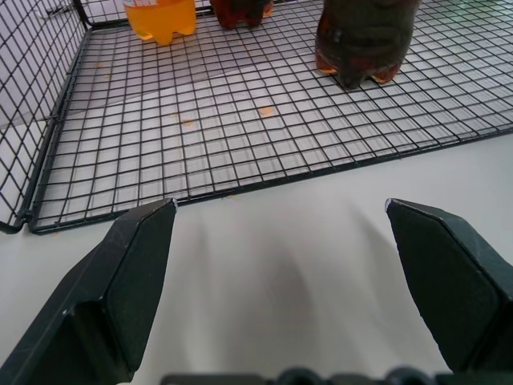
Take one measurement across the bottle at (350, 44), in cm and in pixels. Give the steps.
Actual size ≈ 5.9 cm
Edges: (316, 44), (409, 44)
Size in pixels = 409 − 316 = 93 px
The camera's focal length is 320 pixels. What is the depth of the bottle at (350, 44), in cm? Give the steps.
Depth = focal length × actual size ÷ size in pixels = 320 × 5.9 ÷ 93 = 20.3 cm
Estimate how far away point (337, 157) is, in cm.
17.6
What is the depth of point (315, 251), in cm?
13.7
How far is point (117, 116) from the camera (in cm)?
22.2
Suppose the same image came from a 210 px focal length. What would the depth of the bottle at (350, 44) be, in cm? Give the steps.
Depth = focal length × actual size ÷ size in pixels = 210 × 5.9 ÷ 93 = 13.3 cm
